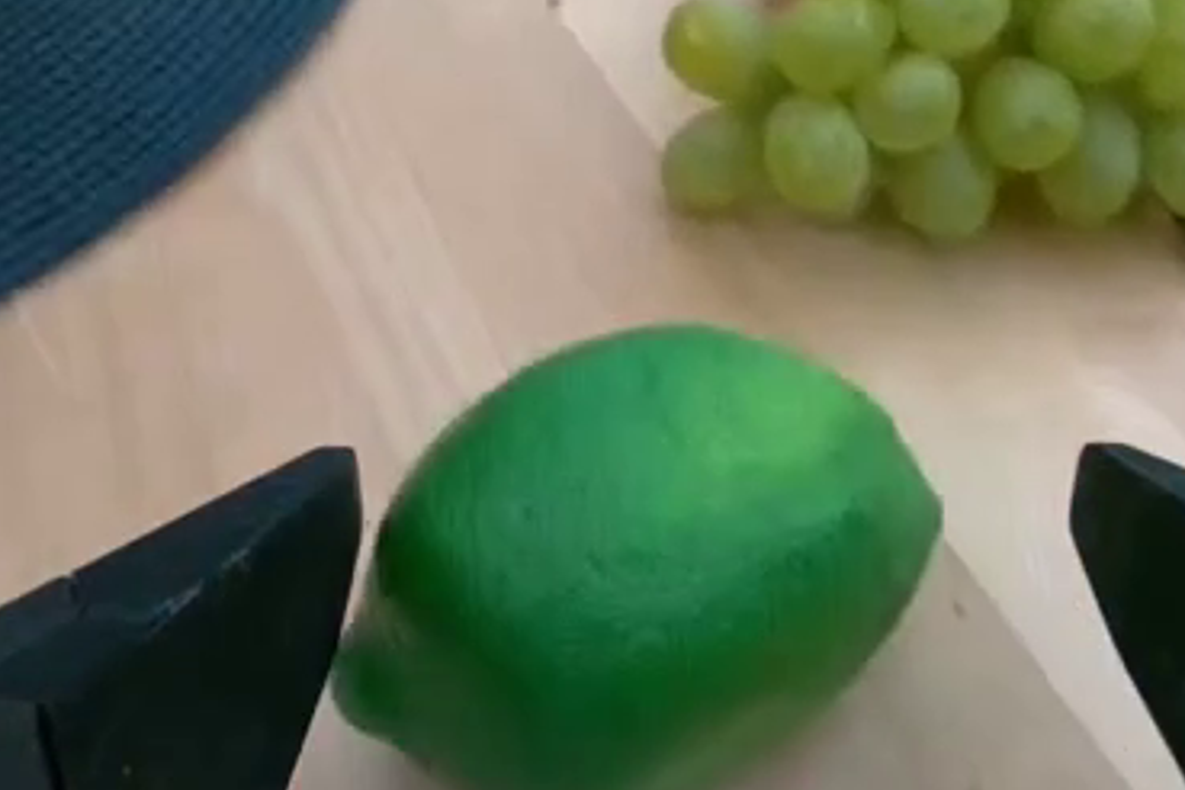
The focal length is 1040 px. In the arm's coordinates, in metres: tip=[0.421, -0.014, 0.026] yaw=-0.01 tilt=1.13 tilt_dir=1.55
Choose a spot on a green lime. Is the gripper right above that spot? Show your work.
Green lime: pixel (643, 550)
Going straight down, the gripper lands at: (714, 482)
Offset right in the image ≈ -0.008 m
Offset up in the image ≈ -0.012 m
Image right, in the arm's axes = (cos(yaw), sin(yaw)) = (cos(-0.01), sin(-0.01)) = (1.000, -0.010)
Image up, in the arm's axes = (-sin(yaw), cos(yaw)) = (0.010, 1.000)
Move = offset right × image right + offset up × image up = -0.008 × (1.000, -0.010) + (-0.012) × (0.010, 1.000) = (-0.008, -0.012) m
Target = tip + move = (0.421, -0.014) + (-0.008, -0.012) = (0.413, -0.026) m
Distance to move = √((-0.008)² + (-0.012)²) = 0.014 m
Lined up (within 0.02 m)? 0.014 < 0.02, so yes
